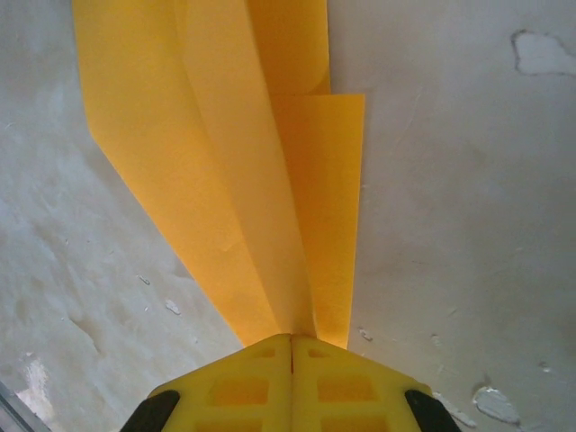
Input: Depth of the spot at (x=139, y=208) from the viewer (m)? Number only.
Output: 0.127
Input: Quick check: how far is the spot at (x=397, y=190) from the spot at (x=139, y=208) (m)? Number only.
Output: 0.091
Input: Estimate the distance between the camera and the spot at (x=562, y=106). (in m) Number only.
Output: 0.064
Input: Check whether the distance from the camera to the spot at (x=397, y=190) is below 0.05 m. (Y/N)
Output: N
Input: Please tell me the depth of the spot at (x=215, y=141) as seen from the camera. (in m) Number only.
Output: 0.100
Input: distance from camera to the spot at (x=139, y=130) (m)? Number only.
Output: 0.118
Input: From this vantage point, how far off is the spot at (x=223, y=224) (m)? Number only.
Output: 0.105
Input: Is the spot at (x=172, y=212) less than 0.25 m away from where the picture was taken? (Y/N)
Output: Y
